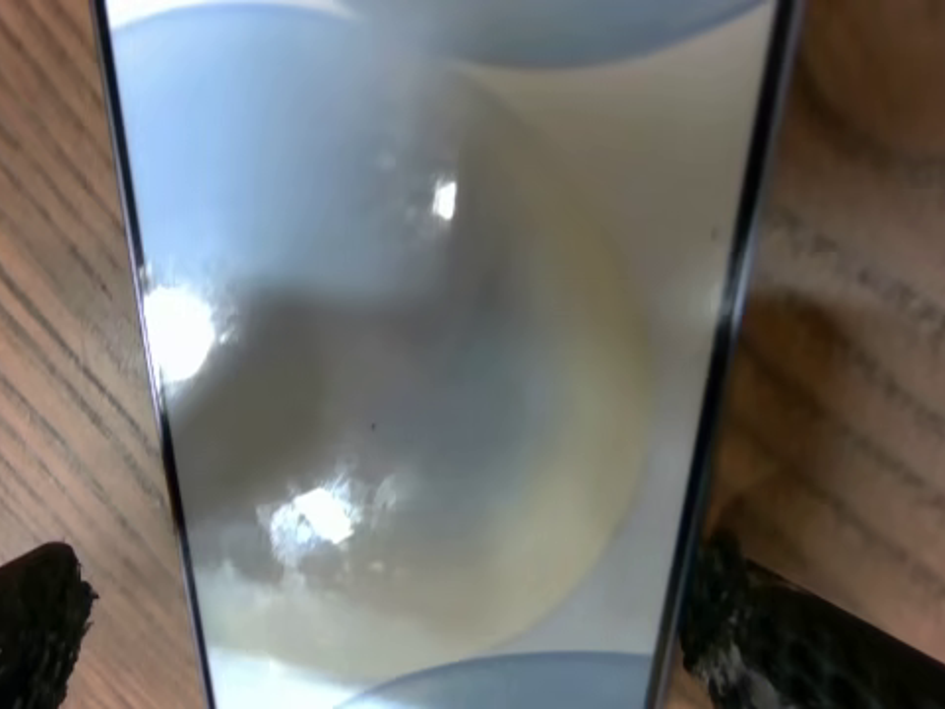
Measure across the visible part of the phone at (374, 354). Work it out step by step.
True span ≈ 7.8 cm
Endpoints: (146, 354), (729, 354)
Span in the image = 729 - 146 = 583 px
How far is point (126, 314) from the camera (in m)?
0.10
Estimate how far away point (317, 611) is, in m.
0.10
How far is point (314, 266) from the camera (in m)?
0.08
